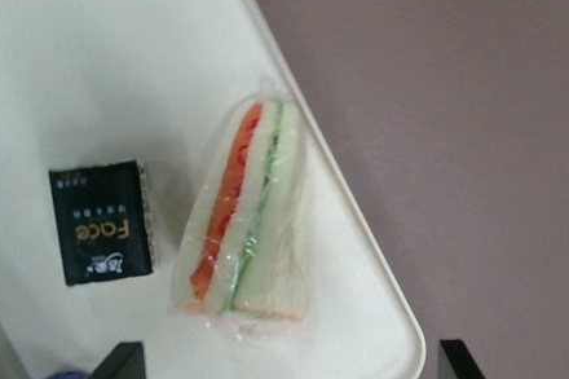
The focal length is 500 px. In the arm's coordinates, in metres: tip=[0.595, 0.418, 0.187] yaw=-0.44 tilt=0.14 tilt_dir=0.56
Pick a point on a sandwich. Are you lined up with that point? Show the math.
Sandwich: at (247, 217)
Going straight down, the gripper lands at: (294, 249)
Gap right in the picture ≈ -0.030 m
Gap up in the picture ≈ 0.024 m
Picture right, in the arm's axes = (cos(yaw), sin(yaw)) = (cos(-0.44), sin(-0.44)) = (0.905, -0.426)
Picture up, in the arm's axes = (-sin(yaw), cos(yaw)) = (0.426, 0.905)
Move = gap right × picture right + gap up × picture up = -0.030 × (0.905, -0.426) + 0.024 × (0.426, 0.905) = (-0.017, 0.035) m
Goal = tip + move = (0.595, 0.418) + (-0.017, 0.035) = (0.578, 0.453) m
Length of the move = √((-0.017)² + 0.035²) = 0.039 m
Lined up (within 0.02 m)? 0.039 ≥ 0.02, so no
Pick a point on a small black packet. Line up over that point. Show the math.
Small black packet: at (100, 223)
Going straight down, the gripper lands at: (294, 249)
Gap right in the picture ≈ -0.119 m
Gap up in the picture ≈ 0.025 m
Picture right, in the arm's axes = (cos(yaw), sin(yaw)) = (cos(-0.44), sin(-0.44)) = (0.905, -0.426)
Picture up, in the arm's axes = (-sin(yaw), cos(yaw)) = (0.426, 0.905)
Move = gap right × picture right + gap up × picture up = -0.119 × (0.905, -0.426) + 0.025 × (0.426, 0.905) = (-0.097, 0.073) m
Goal = tip + move = (0.595, 0.418) + (-0.097, 0.073) = (0.498, 0.491) m
Length of the move = √((-0.097)² + 0.073²) = 0.121 m
Lined up before moving (within 0.02 m)? 0.121 ≥ 0.02, so no
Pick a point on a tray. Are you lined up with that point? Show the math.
Tray: at (62, 31)
Going straight down, the gripper lands at: (294, 249)
Gap right in the picture ≈ -0.150 m
Gap up in the picture ≈ 0.150 m
Picture right, in the arm's axes = (cos(yaw), sin(yaw)) = (cos(-0.44), sin(-0.44)) = (0.905, -0.426)
Picture up, in the arm's axes = (-sin(yaw), cos(yaw)) = (0.426, 0.905)
Move = gap right × picture right + gap up × picture up = -0.150 × (0.905, -0.426) + 0.150 × (0.426, 0.905) = (-0.072, 0.200) m
Goal = tip + move = (0.595, 0.418) + (-0.072, 0.200) = (0.523, 0.618) m
Length of the move = √((-0.072)² + 0.200²) = 0.213 m
Lined up (within 0.02 m)? 0.213 ≥ 0.02, so no
